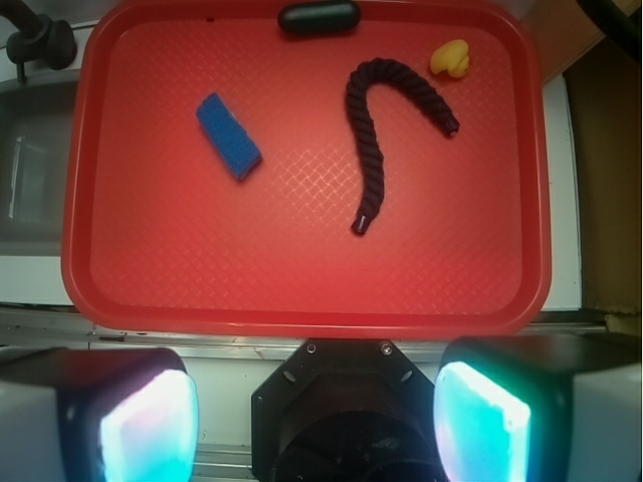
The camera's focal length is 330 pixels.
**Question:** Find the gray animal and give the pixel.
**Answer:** The camera can't see the gray animal from here.

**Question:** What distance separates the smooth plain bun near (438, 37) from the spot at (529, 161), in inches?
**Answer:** No smooth plain bun in view, so I can't say.

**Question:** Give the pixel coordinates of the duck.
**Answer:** (450, 58)

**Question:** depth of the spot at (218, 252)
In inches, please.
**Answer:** 11.1 inches

